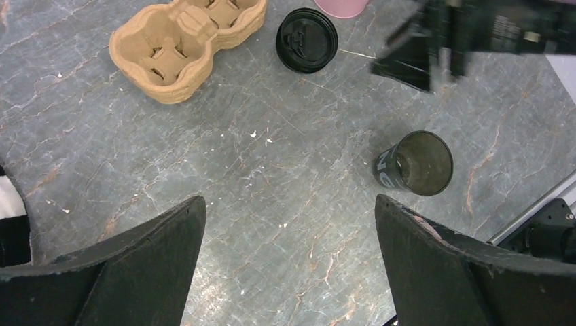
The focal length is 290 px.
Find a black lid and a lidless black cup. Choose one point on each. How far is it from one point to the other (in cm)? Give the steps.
Black lid: pixel (306, 37), depth ~ 45.1 cm
Lidless black cup: pixel (413, 168), depth ~ 46.3 cm
Offset in the image plane ~ 26.3 cm
Depth offset = 46.3 - 45.1 = 1.2 cm
Distance = sqrt(offset in the image plane**2 + depth offset**2) = sqrt(26.3**2 + 1.2**2) = 26.3 cm
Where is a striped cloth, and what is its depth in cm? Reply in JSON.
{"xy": [15, 223], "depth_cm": 34.6}
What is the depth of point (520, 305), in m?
0.055
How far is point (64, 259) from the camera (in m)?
0.076
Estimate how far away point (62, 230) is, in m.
0.376
